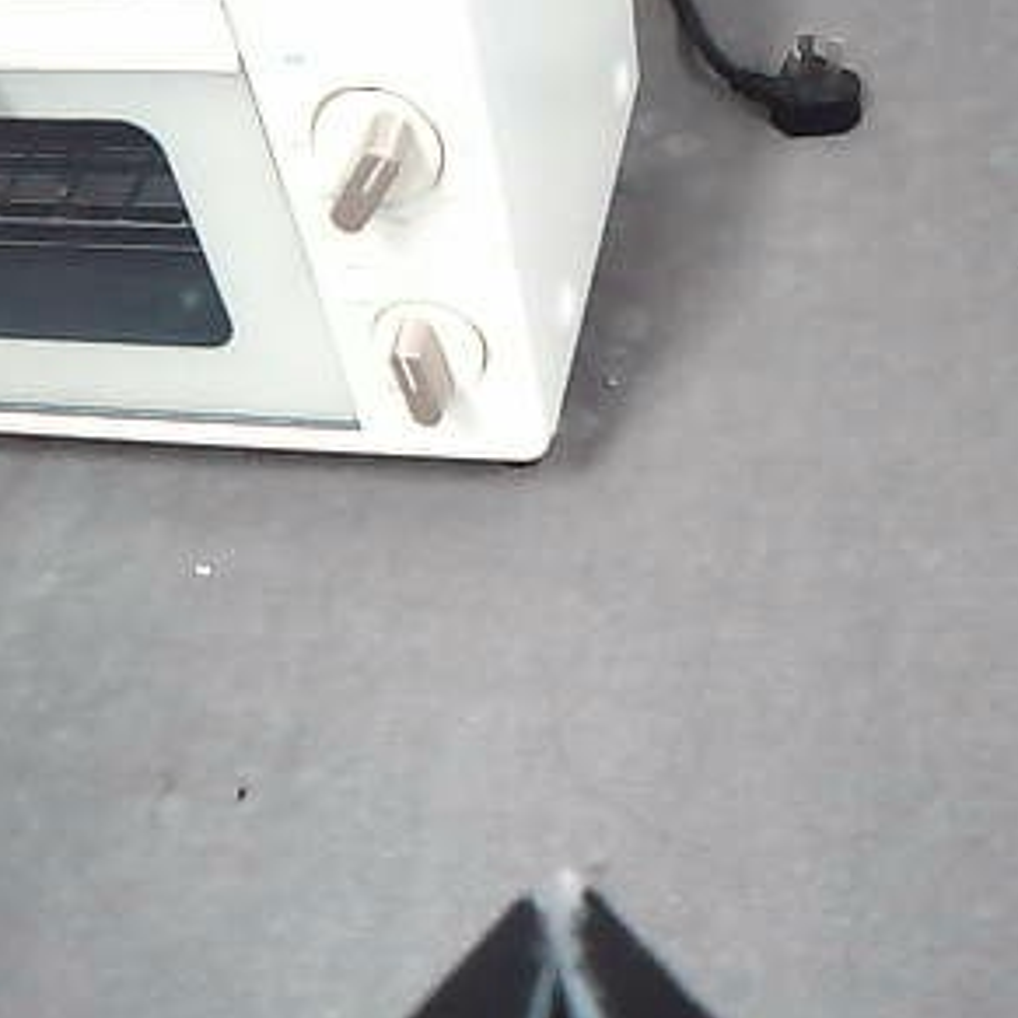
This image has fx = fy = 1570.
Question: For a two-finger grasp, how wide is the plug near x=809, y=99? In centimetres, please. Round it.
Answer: 4

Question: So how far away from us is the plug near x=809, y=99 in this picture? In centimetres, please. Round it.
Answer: 64

